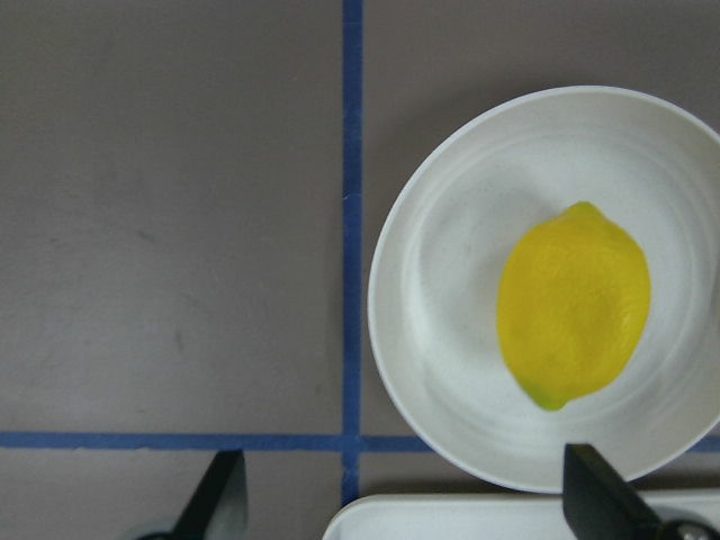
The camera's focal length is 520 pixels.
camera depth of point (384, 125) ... 10.3 inches.
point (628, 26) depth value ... 10.0 inches.
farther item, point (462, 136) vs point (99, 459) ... Point (99, 459).
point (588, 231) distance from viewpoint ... 8.6 inches.
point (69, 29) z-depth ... 10.1 inches.
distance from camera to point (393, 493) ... 11.6 inches.
